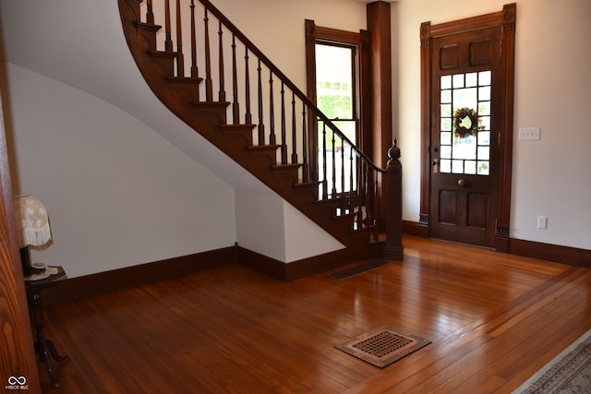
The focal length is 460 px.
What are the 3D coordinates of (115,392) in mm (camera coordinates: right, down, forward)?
(-993, 1083, 2539)

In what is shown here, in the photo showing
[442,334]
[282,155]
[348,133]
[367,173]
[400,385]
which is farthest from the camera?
[348,133]

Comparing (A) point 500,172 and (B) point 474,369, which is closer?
(B) point 474,369

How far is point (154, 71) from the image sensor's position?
315 cm

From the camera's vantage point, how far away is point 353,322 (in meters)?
3.37

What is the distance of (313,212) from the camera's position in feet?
14.2

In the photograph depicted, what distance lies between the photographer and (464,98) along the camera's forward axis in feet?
17.0

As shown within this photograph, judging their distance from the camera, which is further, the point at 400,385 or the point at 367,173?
the point at 367,173

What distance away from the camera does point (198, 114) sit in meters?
3.45

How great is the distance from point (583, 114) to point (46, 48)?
4.55 metres

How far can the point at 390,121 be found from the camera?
5.85 meters

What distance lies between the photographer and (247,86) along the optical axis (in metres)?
3.59

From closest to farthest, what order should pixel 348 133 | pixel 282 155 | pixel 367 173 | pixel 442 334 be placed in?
pixel 442 334
pixel 282 155
pixel 367 173
pixel 348 133

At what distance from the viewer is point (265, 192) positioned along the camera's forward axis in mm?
4285

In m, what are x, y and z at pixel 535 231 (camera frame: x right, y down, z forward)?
(2.47, 0.35, 4.73)

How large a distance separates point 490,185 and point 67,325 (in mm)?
4319

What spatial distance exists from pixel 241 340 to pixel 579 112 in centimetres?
369

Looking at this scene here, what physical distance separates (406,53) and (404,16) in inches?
17.3

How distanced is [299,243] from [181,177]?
1.35m

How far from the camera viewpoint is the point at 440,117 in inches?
214

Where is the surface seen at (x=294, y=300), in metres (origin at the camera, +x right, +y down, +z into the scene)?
(-0.01, 0.86, 3.83)

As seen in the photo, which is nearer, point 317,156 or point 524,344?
point 524,344

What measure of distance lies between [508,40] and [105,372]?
4.68 meters
